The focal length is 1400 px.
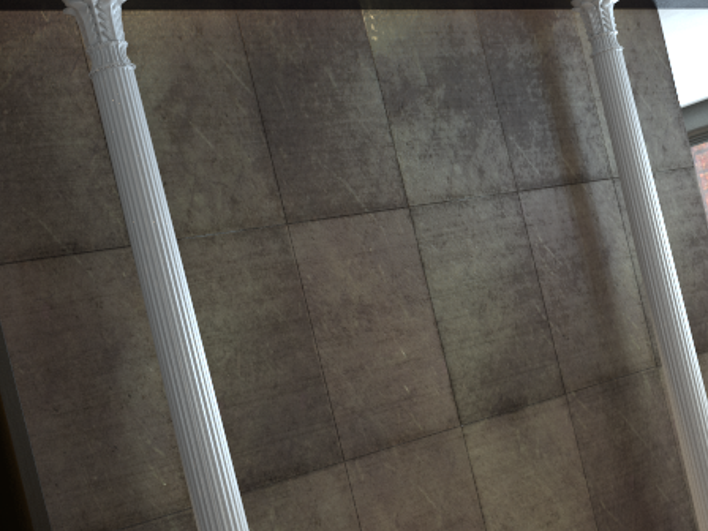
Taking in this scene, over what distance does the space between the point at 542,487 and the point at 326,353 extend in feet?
4.57

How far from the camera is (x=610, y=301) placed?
710 cm

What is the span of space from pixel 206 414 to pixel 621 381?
2.80 m

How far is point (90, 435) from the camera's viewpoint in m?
4.98

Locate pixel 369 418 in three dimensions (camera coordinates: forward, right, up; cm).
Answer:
(586, 6, -64)

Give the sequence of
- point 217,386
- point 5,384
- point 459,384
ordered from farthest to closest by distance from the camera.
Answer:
point 459,384, point 217,386, point 5,384

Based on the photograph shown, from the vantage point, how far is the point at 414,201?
20.7 ft

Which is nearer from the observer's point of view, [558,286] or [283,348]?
[283,348]

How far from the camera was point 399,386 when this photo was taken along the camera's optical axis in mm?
6017

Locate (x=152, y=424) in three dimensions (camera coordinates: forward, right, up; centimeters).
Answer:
(516, -74, -59)

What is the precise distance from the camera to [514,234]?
6717 millimetres

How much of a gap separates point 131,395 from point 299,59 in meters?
1.72

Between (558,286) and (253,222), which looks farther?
(558,286)

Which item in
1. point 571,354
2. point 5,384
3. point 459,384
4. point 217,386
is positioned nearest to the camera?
point 5,384

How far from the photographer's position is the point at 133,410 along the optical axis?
16.8ft

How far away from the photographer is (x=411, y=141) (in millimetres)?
6381

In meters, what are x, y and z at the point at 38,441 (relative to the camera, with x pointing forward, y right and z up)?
(4.84, -1.09, -0.61)

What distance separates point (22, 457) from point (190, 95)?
5.35ft

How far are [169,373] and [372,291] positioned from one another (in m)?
1.32

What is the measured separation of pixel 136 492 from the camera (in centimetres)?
505

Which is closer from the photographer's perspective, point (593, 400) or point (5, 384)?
point (5, 384)

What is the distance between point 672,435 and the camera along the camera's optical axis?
7221 mm

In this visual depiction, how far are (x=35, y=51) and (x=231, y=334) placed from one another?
4.19 ft
